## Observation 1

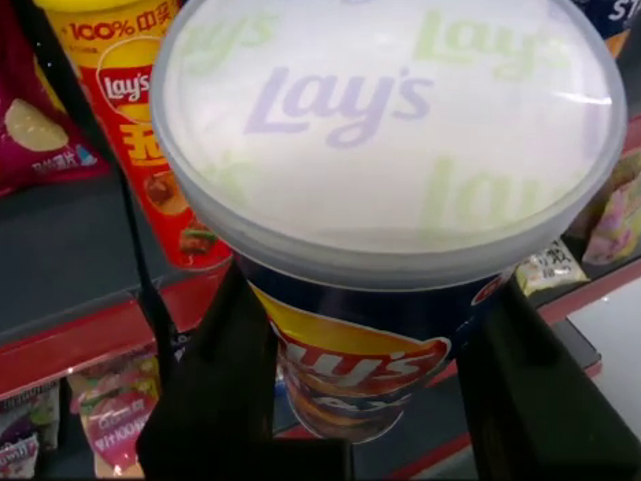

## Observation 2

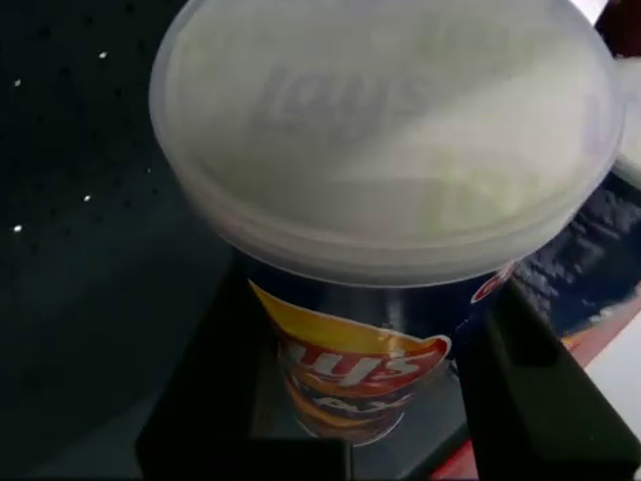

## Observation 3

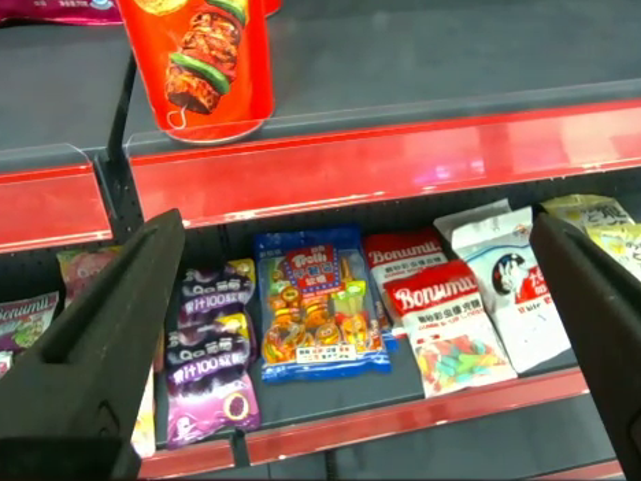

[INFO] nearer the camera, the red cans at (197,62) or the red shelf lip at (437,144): the red cans
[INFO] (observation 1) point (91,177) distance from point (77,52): 24.7 cm
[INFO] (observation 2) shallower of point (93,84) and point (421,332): point (421,332)
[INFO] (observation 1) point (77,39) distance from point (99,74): 1.9 cm
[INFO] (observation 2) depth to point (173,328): 32.4 cm
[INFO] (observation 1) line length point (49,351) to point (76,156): 20.3 cm
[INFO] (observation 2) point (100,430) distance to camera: 28.1 cm
